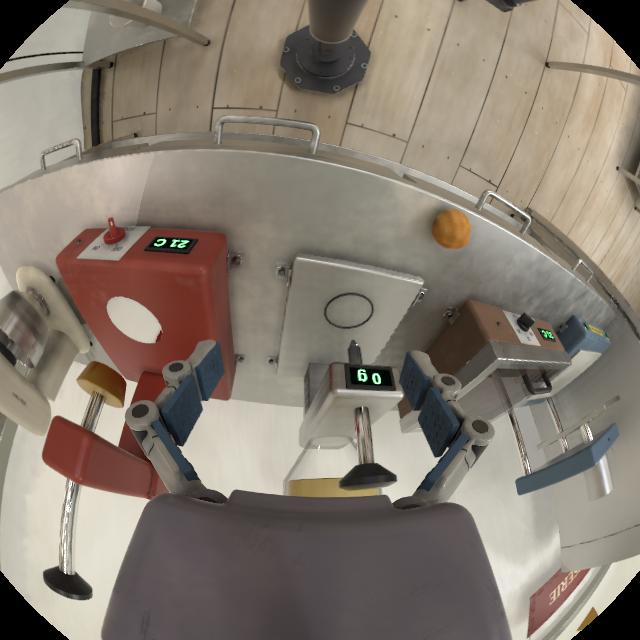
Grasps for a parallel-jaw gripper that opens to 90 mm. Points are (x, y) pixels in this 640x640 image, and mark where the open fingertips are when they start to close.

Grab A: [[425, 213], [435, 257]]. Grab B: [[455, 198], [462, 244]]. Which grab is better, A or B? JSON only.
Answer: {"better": "B", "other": "slips"}

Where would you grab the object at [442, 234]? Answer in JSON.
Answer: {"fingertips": [[430, 244], [468, 208]]}

